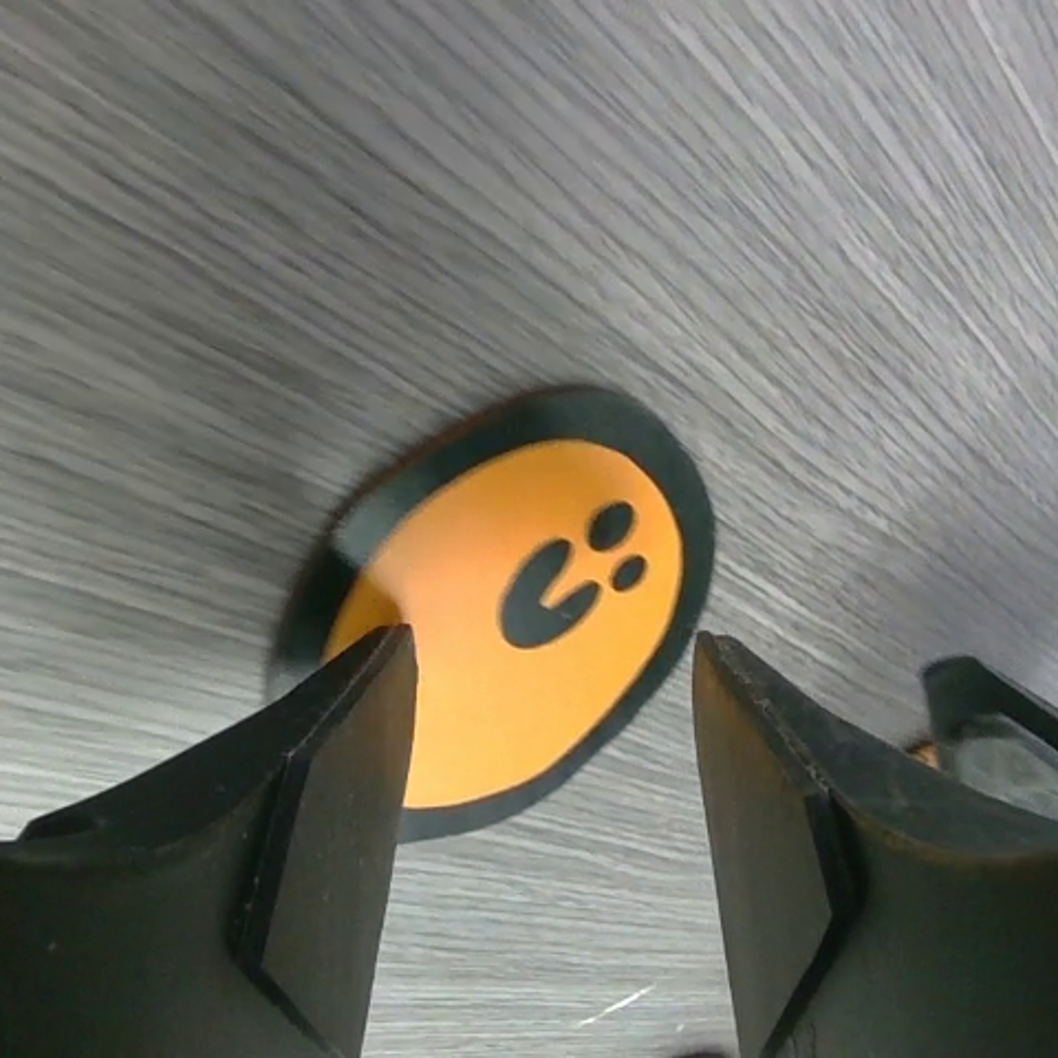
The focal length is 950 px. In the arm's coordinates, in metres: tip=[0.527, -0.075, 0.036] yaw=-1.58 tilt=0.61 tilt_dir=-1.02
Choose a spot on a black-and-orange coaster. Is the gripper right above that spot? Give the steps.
Black-and-orange coaster: pixel (523, 541)
Where the gripper would land: (511, 609)
Error right in the picture ≈ 0.002 m
Error up in the picture ≈ 0.013 m
Picture right, in the arm's axes = (cos(yaw), sin(yaw)) = (cos(-1.58), sin(-1.58)) = (-0.009, -1.000)
Picture up, in the arm's axes = (-sin(yaw), cos(yaw)) = (1.000, -0.009)
Move = error right · picture right + error up · picture up = 0.002 · (-0.009, -1.000) + 0.013 · (1.000, -0.009) = (0.013, -0.002) m
New position = tip + move = (0.527, -0.075) + (0.013, -0.002) = (0.540, -0.077) m
Length of the move = √(0.013² + (-0.002)²) = 0.013 m
Lined up (within 0.02 m)? 0.013 < 0.02, so yes
